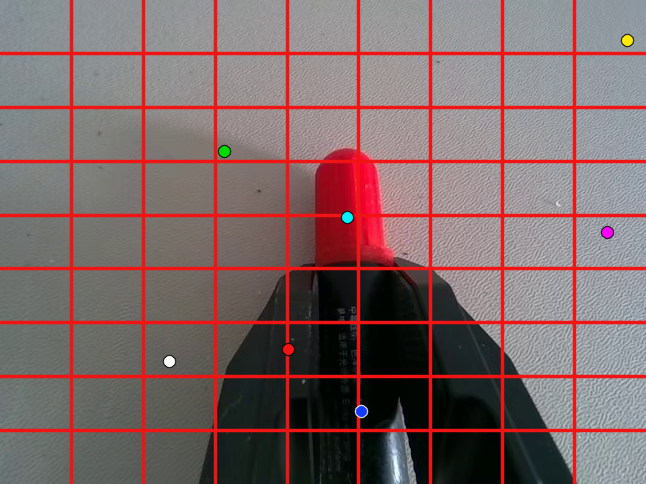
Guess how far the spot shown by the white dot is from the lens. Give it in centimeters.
9.6

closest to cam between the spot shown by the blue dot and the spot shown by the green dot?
spot shown by the blue dot

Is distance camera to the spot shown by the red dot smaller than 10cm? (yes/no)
Yes

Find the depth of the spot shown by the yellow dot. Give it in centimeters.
14.6

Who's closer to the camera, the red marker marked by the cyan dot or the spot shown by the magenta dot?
red marker marked by the cyan dot

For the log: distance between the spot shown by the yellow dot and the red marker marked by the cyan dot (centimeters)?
13.9

